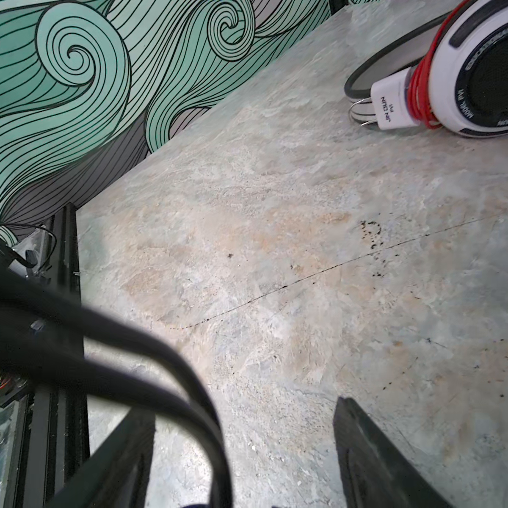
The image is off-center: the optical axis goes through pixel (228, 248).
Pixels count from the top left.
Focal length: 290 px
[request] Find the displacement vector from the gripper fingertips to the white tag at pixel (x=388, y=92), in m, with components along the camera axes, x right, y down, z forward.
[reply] 0.134, -0.185, 0.167
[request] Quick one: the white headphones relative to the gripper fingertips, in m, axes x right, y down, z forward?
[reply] 0.172, -0.171, 0.109
